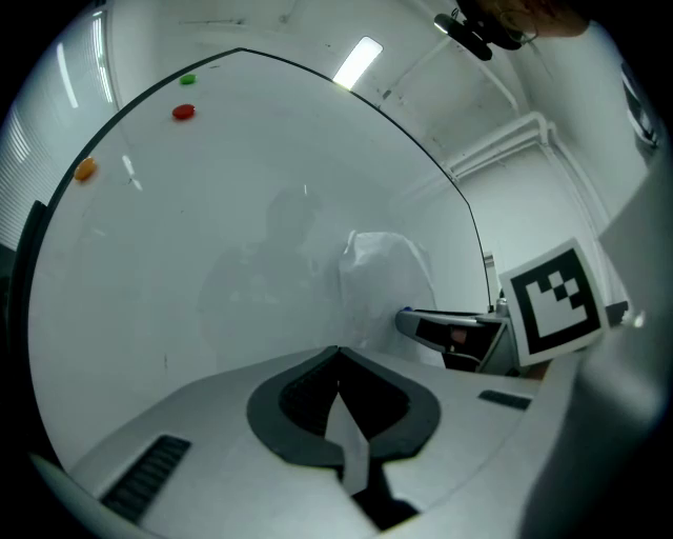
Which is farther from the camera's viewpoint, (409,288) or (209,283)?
(409,288)

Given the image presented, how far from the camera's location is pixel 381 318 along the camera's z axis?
0.178 metres

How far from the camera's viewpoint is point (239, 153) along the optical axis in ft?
0.434

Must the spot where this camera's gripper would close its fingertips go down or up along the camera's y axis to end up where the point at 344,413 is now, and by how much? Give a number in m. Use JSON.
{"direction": "down", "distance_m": 0.094}

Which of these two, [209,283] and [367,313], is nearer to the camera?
[209,283]

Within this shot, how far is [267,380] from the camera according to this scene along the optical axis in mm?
61

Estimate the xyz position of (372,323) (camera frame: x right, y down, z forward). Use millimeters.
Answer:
(40, 61, 170)

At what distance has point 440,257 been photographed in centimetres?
30.4

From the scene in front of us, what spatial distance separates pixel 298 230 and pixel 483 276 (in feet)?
2.614

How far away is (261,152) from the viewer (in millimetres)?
146

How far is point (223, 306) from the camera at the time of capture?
0.105 meters

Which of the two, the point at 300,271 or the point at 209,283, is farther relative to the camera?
the point at 300,271

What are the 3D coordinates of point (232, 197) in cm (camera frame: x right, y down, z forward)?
(-9.5, -6.7, 12.3)

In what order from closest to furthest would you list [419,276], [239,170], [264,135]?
[239,170], [264,135], [419,276]

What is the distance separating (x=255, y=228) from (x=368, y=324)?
0.149m

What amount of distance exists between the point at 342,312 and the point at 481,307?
599mm

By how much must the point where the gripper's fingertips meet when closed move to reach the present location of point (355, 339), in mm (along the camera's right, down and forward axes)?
(12, 19, 45)

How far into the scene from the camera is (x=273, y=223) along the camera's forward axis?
14.0 centimetres

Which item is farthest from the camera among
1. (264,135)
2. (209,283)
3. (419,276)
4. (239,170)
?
(419,276)

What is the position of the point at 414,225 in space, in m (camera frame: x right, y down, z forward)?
(0.144, -0.081, 0.271)

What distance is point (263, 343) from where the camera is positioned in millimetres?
114

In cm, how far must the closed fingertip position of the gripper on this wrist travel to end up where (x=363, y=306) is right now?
6.3

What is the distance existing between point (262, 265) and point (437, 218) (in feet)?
1.346

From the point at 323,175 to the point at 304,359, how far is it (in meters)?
0.199

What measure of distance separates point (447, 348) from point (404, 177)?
1.106ft

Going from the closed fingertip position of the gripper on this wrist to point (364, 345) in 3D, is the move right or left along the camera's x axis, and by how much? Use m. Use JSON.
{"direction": "right", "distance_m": 0.021}

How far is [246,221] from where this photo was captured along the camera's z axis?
0.415ft
